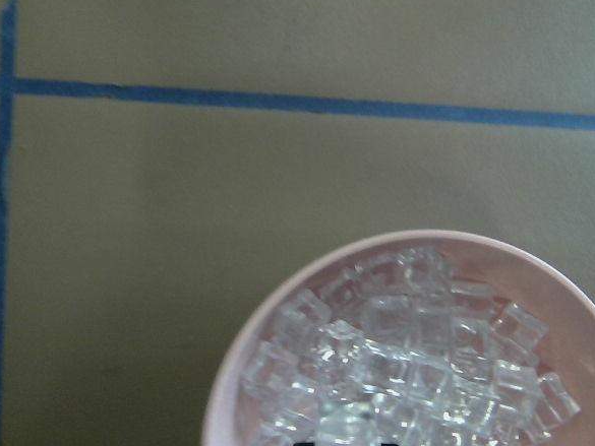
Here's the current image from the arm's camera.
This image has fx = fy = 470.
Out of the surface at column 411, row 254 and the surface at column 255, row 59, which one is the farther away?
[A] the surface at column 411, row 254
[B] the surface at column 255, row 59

[B] the surface at column 255, row 59

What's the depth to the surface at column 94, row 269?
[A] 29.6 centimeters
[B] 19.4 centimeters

[A] 29.6 centimeters

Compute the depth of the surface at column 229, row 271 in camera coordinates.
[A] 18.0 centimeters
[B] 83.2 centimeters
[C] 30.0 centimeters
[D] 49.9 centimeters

[C] 30.0 centimeters

